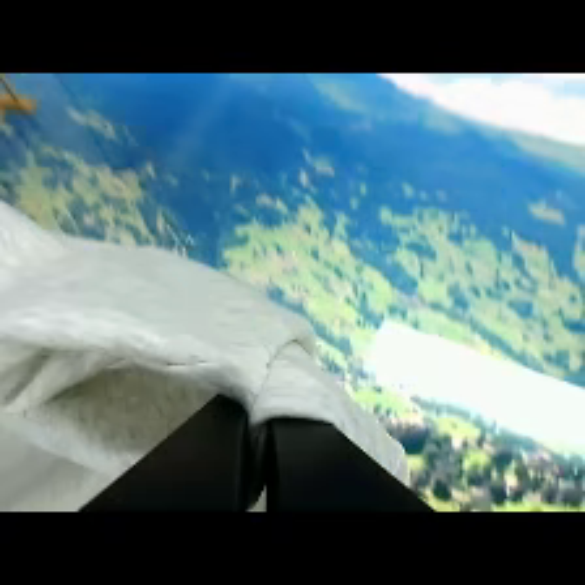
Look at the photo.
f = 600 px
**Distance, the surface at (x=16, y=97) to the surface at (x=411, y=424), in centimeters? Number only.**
71.2

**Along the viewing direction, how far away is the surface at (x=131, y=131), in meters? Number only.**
0.820

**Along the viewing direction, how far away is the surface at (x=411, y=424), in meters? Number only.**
0.605

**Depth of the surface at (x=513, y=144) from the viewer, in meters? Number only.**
0.731

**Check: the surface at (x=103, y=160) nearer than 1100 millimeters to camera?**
Yes

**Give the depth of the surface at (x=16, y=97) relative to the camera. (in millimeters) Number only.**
870

